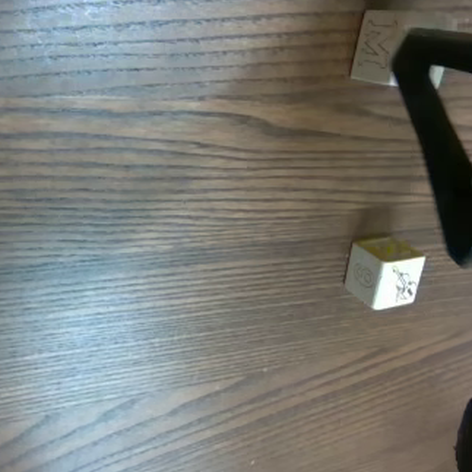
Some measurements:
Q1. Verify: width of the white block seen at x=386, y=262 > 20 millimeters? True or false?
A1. true

